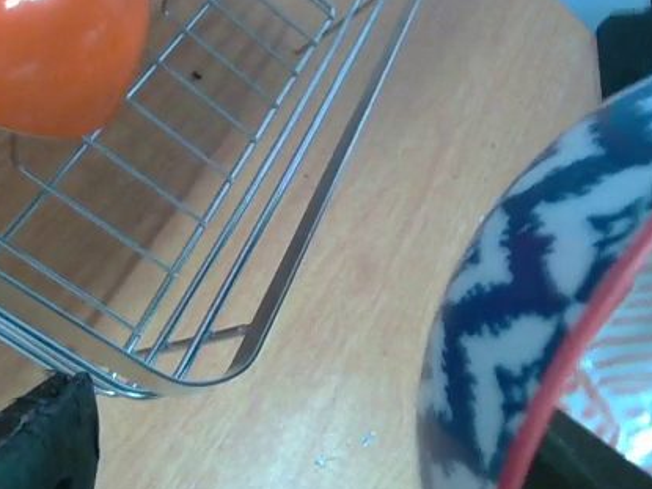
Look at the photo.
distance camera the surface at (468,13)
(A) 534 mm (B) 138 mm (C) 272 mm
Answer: A
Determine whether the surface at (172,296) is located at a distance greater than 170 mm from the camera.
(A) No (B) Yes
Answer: B
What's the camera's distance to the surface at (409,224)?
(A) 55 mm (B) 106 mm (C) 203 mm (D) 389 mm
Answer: D
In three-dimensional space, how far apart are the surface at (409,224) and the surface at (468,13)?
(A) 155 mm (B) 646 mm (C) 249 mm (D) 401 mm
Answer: C
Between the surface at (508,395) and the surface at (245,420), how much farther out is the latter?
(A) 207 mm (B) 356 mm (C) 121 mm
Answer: A
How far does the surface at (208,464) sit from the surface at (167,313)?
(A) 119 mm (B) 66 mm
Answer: B
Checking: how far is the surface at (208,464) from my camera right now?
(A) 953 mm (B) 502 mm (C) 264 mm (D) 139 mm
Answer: C
